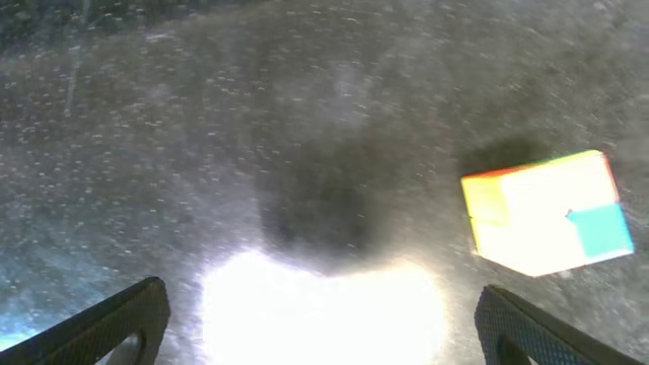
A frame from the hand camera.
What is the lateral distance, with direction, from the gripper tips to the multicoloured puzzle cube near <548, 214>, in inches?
right: 4.2in
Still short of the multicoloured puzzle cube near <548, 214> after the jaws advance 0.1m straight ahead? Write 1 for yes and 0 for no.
0
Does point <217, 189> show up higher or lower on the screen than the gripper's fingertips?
higher
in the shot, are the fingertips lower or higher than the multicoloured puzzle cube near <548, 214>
lower
